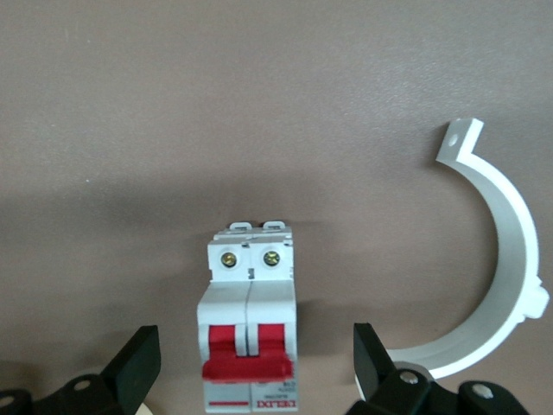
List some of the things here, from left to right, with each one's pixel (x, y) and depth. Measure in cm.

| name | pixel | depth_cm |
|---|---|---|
| white circuit breaker | [246, 315] | 11.9 |
| white plastic pipe clamp | [516, 293] | 16.5 |

